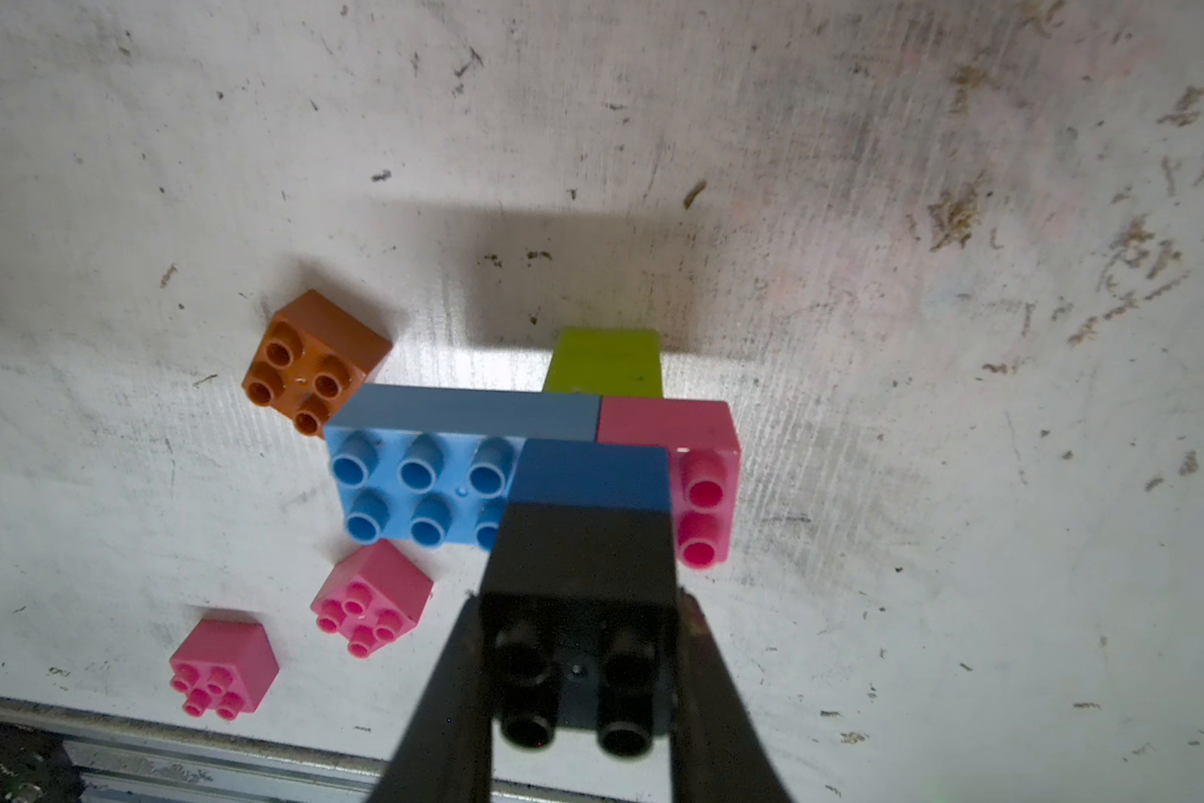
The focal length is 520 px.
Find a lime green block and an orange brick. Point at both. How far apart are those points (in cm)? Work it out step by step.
Lime green block: pixel (605, 362), depth ≈ 15.0 cm
Orange brick: pixel (318, 353), depth ≈ 15.7 cm
Difference in the image plane ≈ 8.7 cm
Depth difference = 15.7 - 15.0 = 0.7 cm
Total distance = sqrt(difference in the image plane^2 + depth difference^2) = sqrt(8.7^2 + 0.7^2) = 8.7 cm
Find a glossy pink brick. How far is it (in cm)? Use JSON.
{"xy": [222, 663], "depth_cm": 21.9}
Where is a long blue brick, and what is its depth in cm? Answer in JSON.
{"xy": [426, 446], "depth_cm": 11.7}
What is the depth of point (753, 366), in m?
0.167
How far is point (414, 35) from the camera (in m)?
0.137
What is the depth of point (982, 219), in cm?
14.5
